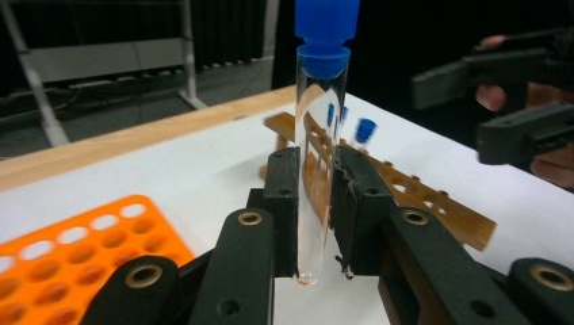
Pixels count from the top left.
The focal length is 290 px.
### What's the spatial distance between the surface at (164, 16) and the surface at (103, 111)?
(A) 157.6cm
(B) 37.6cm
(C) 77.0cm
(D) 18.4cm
(C) 77.0cm

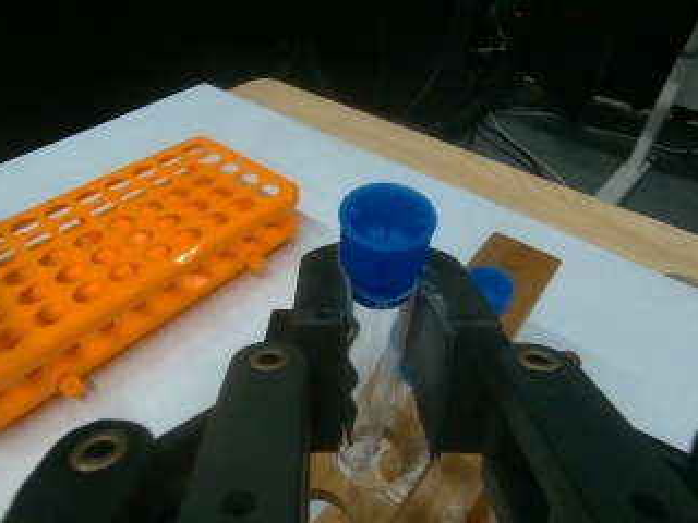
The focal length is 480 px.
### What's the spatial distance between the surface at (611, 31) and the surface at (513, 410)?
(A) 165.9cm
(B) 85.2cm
(A) 165.9cm

